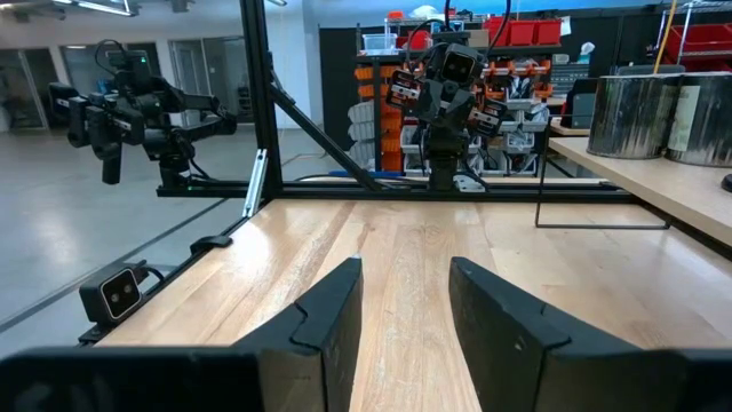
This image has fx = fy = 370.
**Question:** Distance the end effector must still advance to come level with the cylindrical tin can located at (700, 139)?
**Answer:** around 10.9 inches

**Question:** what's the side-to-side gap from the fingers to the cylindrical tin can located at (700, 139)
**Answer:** 12.8 inches right

